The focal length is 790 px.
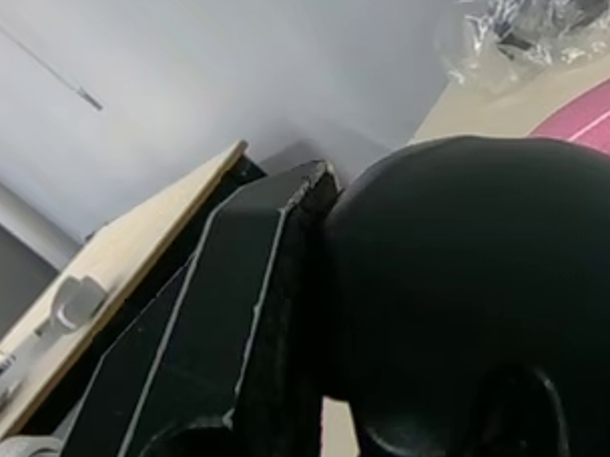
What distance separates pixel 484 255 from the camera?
0.239ft

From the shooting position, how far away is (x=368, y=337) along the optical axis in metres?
0.07

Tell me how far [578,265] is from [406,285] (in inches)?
0.63

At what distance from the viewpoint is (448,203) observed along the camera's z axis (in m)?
0.08

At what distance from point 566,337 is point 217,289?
0.03 metres

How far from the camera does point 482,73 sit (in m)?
0.75

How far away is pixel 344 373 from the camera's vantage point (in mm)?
75

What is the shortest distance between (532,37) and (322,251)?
0.65 metres

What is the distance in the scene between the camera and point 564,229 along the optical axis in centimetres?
7.3

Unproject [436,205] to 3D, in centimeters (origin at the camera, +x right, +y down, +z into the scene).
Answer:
(1.3, -0.2, 7.8)

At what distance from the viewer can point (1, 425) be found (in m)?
1.30

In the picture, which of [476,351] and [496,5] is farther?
[496,5]

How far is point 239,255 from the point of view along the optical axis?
7.3 centimetres

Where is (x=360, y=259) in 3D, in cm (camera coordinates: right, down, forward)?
(0.5, 0.3, 7.7)

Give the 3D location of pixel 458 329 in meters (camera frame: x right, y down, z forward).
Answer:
(0.014, 0.009, 0.070)

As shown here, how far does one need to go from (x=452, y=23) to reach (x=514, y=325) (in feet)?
2.50

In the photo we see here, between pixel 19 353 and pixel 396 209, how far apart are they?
4.704 feet

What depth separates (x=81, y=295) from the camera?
1.36 metres
